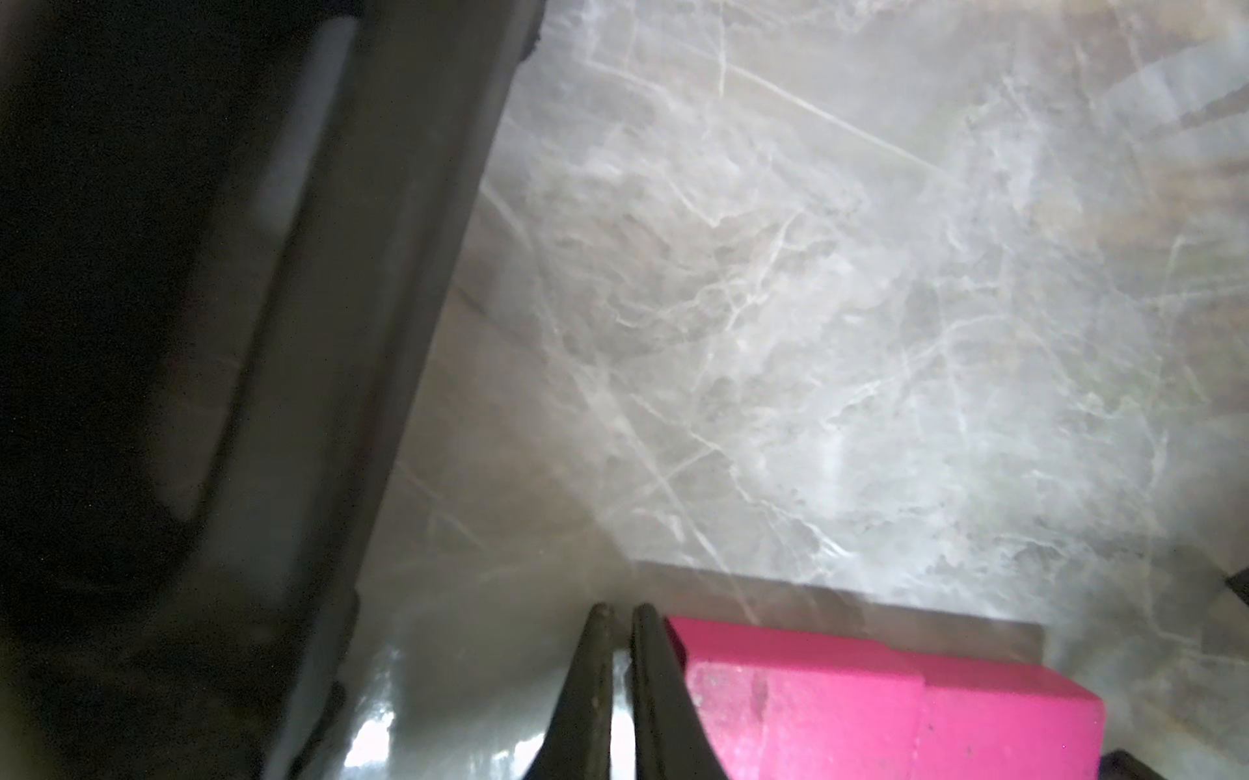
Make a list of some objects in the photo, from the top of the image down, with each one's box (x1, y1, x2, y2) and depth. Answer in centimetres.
1. pink block: [669, 618, 924, 780], 9.0 cm
2. pink block: [904, 654, 1105, 780], 10.4 cm

